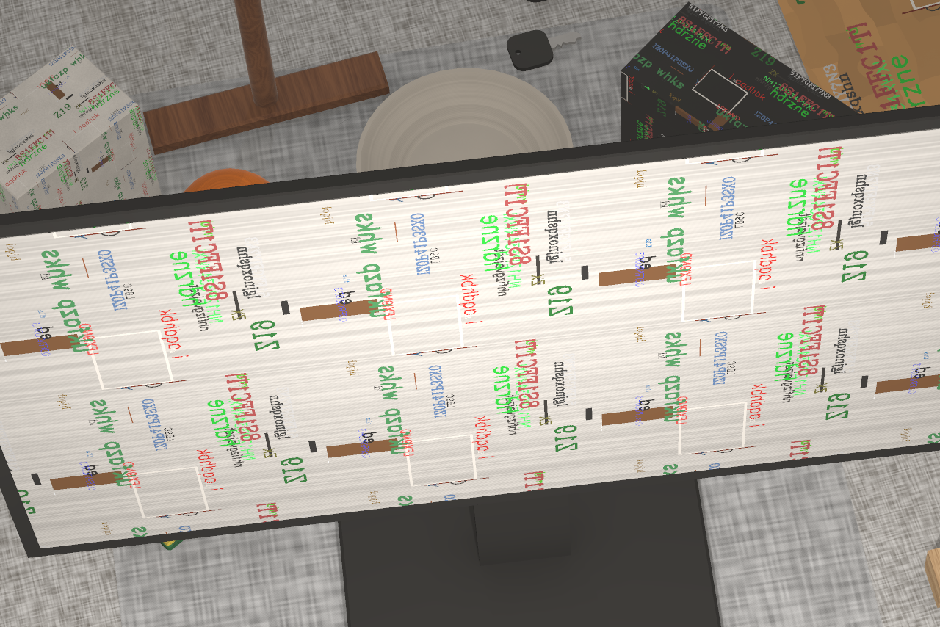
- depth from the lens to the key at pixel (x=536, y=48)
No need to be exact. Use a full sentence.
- The z-distance from the camera to the key at pixel (x=536, y=48) is 2.0 meters.
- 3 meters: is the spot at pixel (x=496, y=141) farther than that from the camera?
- No.
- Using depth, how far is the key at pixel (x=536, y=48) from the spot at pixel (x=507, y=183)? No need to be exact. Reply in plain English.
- Straight-line distance, the key at pixel (x=536, y=48) to the spot at pixel (x=507, y=183): 0.6 meters.
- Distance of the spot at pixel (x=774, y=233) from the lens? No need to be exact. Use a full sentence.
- The estimated depth of the spot at pixel (x=774, y=233) from the camera is 1.5 meters.
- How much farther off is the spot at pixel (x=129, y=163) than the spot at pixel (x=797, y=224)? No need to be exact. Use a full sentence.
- The front-to-back separation from the spot at pixel (x=797, y=224) back to the spot at pixel (x=129, y=163) is 0.4 meters.
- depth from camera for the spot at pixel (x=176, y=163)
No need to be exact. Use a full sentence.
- The spot at pixel (x=176, y=163) lies at roughly 2.0 meters from the camera.
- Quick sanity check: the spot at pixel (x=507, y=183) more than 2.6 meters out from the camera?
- No.
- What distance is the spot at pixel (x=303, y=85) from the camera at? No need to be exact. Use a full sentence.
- The spot at pixel (x=303, y=85) sits 2.0 meters from the camera.
